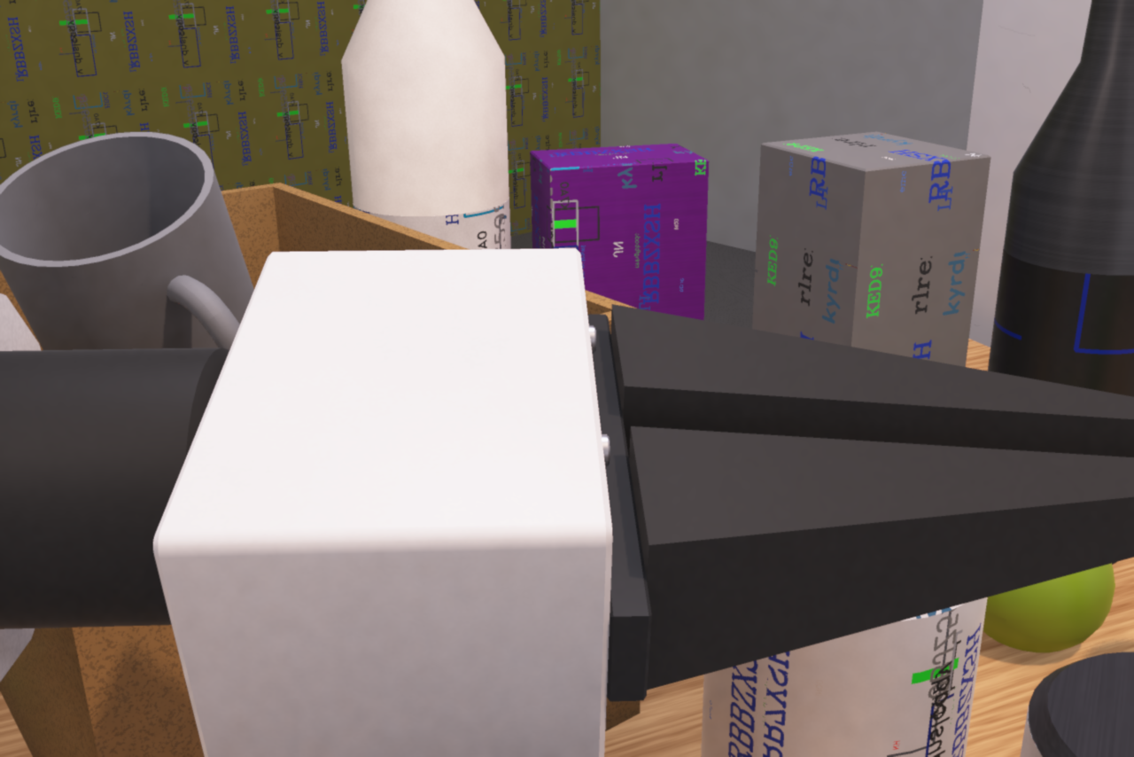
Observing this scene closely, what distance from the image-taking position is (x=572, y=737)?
172mm

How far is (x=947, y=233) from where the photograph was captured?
498 millimetres

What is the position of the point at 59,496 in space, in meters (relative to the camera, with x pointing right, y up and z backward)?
(-0.078, -0.018, -0.173)

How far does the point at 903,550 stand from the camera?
0.581 feet

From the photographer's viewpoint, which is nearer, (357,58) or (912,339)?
(912,339)

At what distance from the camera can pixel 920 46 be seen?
10.574ft

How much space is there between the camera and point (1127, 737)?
27.2 centimetres

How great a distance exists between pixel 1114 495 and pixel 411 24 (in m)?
0.471

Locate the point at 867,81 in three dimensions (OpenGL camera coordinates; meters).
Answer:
(0.900, 0.889, -3.378)

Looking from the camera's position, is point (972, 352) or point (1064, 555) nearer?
point (1064, 555)

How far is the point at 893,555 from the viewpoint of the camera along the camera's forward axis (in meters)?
0.177

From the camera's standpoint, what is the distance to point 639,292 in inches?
26.62

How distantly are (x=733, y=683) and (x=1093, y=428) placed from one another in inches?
6.66

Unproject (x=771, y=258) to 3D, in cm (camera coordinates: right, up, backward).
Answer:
(9.8, 5.7, -54.1)

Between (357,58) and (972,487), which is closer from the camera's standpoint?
(972,487)

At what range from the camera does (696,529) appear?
0.545 feet

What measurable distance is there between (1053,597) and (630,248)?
0.309 meters

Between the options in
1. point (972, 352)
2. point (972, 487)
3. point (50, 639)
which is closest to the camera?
point (972, 487)

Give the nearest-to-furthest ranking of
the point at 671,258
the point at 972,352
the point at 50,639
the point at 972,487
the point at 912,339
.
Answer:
the point at 972,487 < the point at 50,639 < the point at 912,339 < the point at 671,258 < the point at 972,352

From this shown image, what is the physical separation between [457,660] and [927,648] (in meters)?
0.200

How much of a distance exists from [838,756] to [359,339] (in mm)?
215

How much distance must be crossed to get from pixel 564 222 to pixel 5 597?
1.628ft

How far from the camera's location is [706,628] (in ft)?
0.573
